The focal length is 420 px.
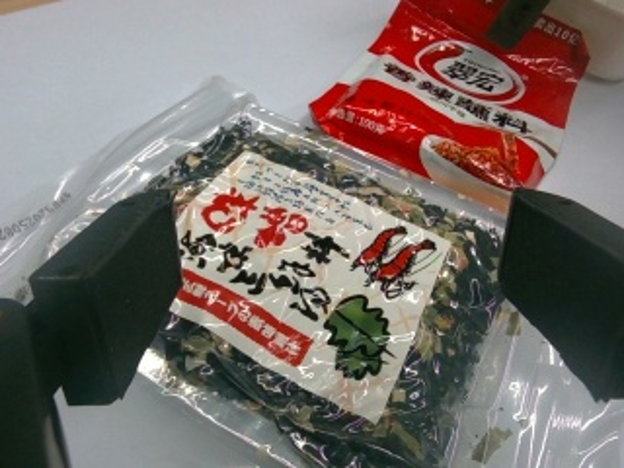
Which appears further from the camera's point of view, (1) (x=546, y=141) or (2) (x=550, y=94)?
(2) (x=550, y=94)

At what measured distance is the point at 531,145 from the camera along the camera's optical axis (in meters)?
0.262

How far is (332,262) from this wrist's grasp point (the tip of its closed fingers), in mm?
86

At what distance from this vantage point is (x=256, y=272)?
18.4cm

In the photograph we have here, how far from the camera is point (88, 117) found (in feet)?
0.850

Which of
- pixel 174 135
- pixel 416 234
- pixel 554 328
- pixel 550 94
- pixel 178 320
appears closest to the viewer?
pixel 554 328

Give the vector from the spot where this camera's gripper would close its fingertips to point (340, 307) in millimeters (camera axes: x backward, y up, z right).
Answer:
(-69, -35, 7)

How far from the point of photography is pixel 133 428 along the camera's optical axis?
15.1 cm

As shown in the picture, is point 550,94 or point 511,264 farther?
point 550,94

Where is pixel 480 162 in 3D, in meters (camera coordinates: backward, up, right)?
(-0.238, 0.040, 0.095)

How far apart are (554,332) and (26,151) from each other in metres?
0.267

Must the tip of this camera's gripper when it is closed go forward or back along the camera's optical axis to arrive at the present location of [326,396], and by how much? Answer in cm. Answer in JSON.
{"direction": "forward", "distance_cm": 4.5}

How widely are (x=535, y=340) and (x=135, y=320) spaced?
164mm

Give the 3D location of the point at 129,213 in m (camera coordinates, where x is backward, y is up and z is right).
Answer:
(-0.088, 0.004, -0.038)

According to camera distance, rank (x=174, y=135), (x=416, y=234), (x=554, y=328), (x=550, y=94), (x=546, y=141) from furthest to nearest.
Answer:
1. (x=550, y=94)
2. (x=546, y=141)
3. (x=174, y=135)
4. (x=416, y=234)
5. (x=554, y=328)

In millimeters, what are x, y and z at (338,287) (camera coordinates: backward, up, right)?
(-183, -23, 11)

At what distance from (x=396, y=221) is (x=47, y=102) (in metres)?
0.228

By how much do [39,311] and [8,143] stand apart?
0.734ft

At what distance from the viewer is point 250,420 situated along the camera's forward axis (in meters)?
0.149

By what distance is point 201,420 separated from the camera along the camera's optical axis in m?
0.149

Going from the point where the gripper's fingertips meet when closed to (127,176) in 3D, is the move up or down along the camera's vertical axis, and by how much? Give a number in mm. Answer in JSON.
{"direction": "up", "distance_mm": 25}

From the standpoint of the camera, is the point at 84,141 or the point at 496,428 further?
the point at 84,141

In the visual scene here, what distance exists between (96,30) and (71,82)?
0.231ft

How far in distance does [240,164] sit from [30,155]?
4.70 inches

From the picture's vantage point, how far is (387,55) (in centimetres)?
32.9

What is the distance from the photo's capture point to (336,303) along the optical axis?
0.178 metres

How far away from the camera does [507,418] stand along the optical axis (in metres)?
0.158
